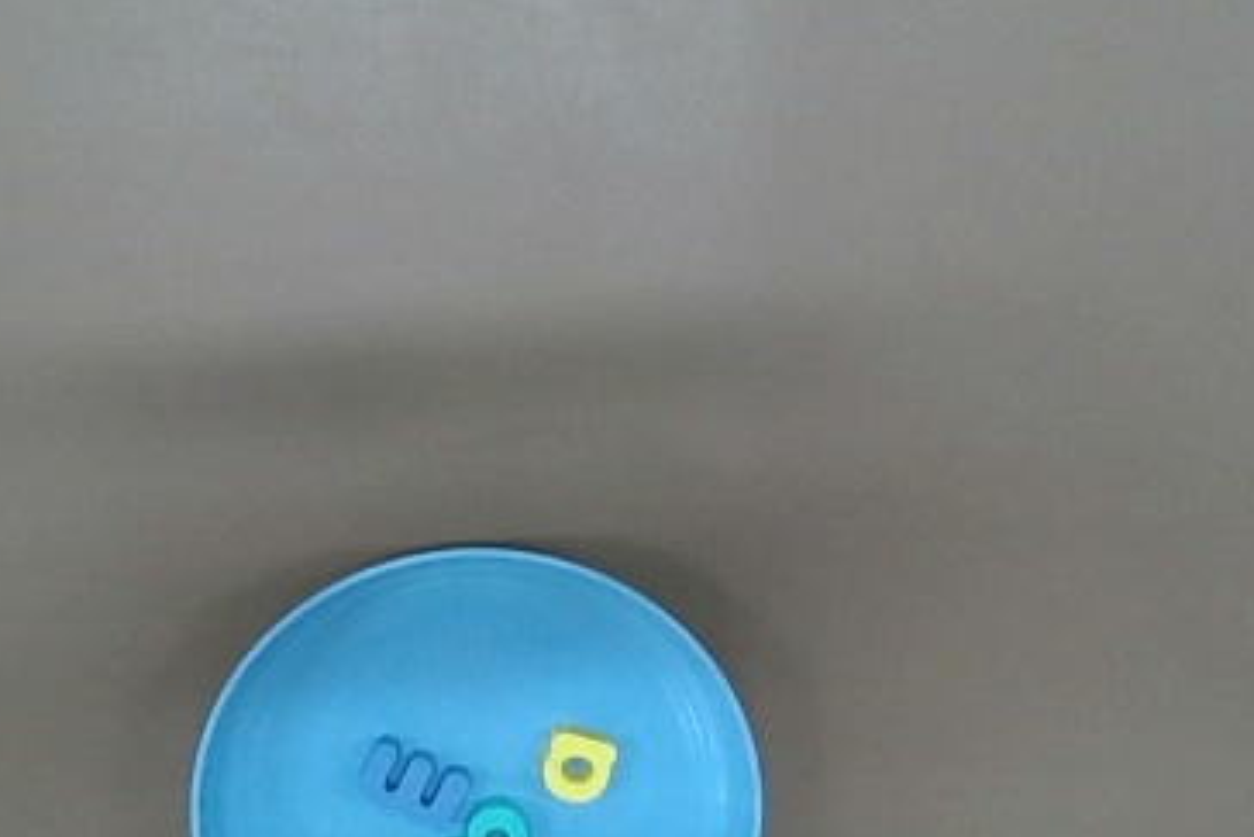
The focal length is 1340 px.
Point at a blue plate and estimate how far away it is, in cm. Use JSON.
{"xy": [477, 800], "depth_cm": 48.2}
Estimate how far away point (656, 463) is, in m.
0.466
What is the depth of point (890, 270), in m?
0.455
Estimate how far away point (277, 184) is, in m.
0.443
